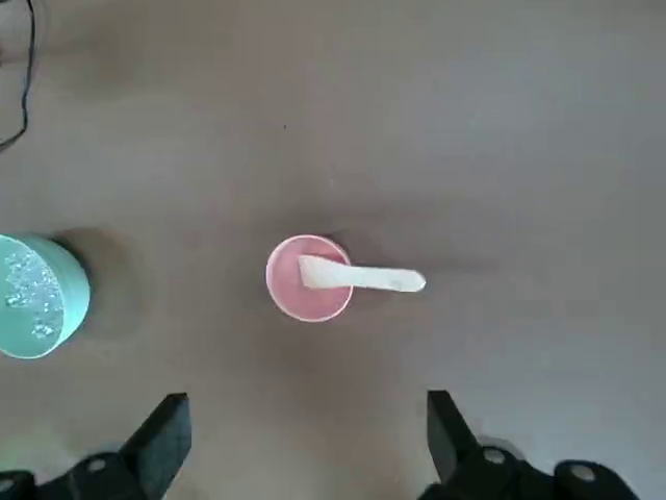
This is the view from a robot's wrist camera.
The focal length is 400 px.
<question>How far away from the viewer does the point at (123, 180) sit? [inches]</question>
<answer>Around 24.6 in.</answer>
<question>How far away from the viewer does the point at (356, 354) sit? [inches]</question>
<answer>Around 23.9 in.</answer>
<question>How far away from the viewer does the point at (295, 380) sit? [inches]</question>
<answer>Around 25.3 in.</answer>
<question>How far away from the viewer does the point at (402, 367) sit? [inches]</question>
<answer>Around 23.5 in.</answer>
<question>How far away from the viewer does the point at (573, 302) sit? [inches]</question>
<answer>Around 20.5 in.</answer>
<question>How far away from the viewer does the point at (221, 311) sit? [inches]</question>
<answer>Around 25.3 in.</answer>
